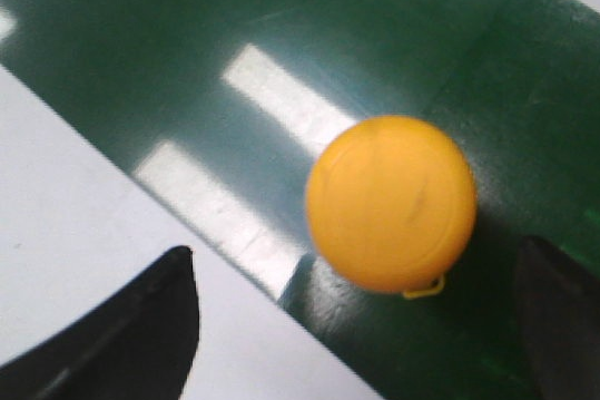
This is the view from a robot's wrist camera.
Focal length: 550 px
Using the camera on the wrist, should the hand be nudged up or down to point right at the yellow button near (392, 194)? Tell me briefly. Direction: up.
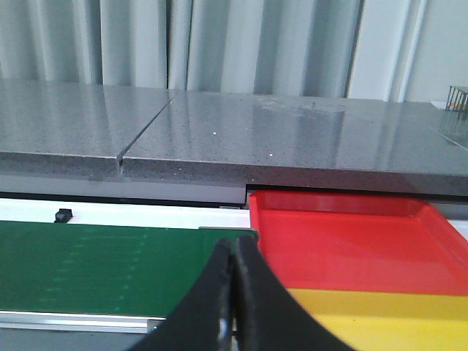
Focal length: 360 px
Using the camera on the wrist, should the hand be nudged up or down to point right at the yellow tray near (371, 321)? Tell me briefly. Direction: down.
